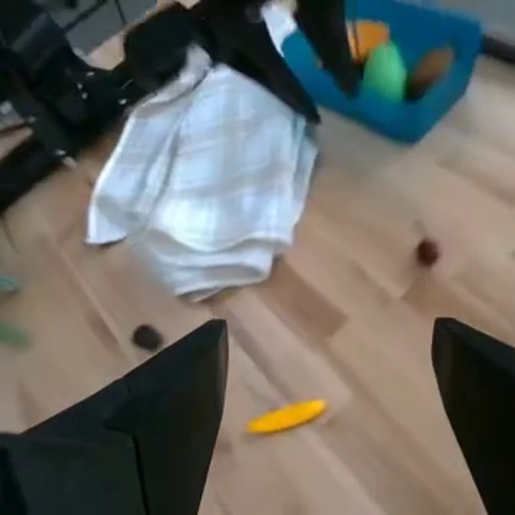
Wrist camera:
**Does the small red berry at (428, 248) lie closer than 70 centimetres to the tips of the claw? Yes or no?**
yes

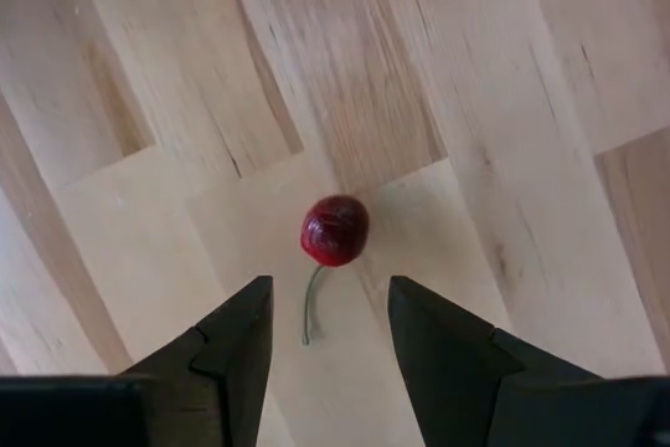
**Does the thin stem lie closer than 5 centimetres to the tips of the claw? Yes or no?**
yes

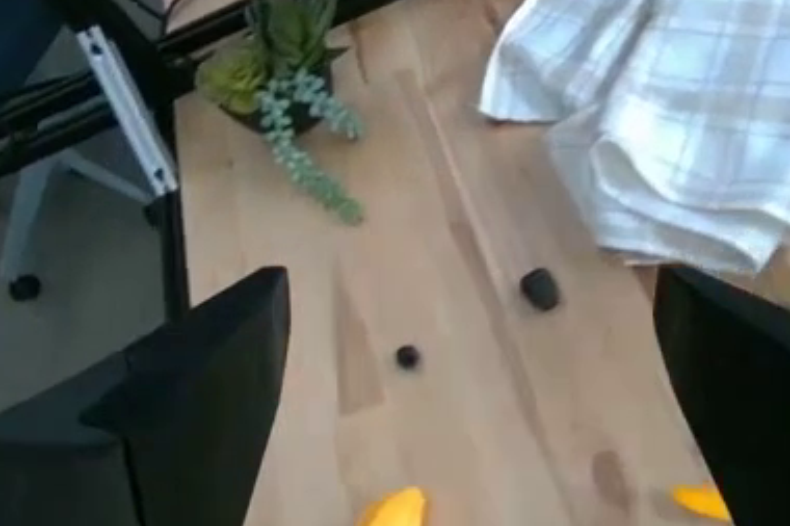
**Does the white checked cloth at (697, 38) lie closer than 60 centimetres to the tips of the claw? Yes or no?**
yes

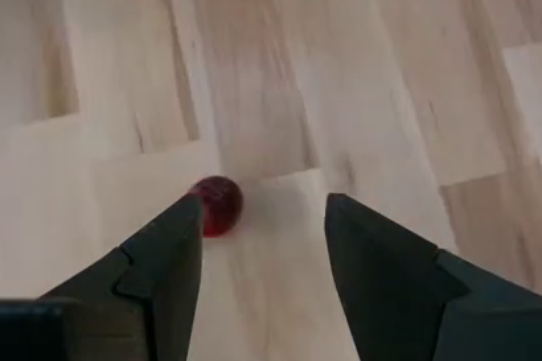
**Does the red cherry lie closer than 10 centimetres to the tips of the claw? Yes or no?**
yes

